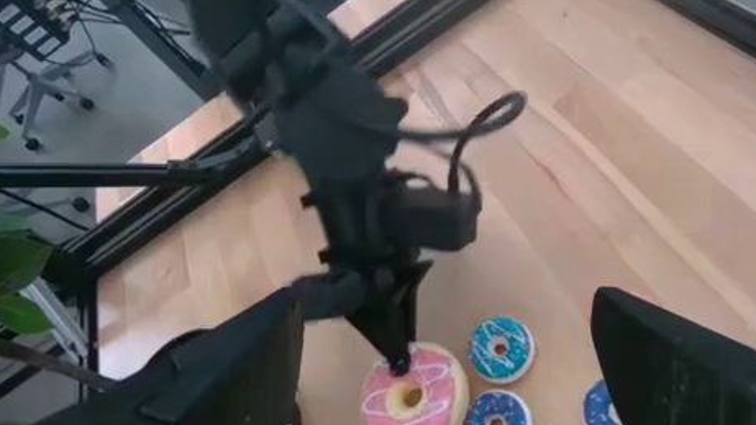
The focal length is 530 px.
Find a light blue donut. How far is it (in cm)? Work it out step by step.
Pixel: (502, 368)
Endpoints: (503, 317), (503, 383)
Size in pixels = 383 − 317 = 66 px
Actual size ≈ 4.8 cm
Depth = focal length × actual size ÷ size in pixels = 530 × 4.8 ÷ 66 = 38.5 cm
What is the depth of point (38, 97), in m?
3.374
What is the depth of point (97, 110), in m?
3.140
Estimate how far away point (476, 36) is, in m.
0.607
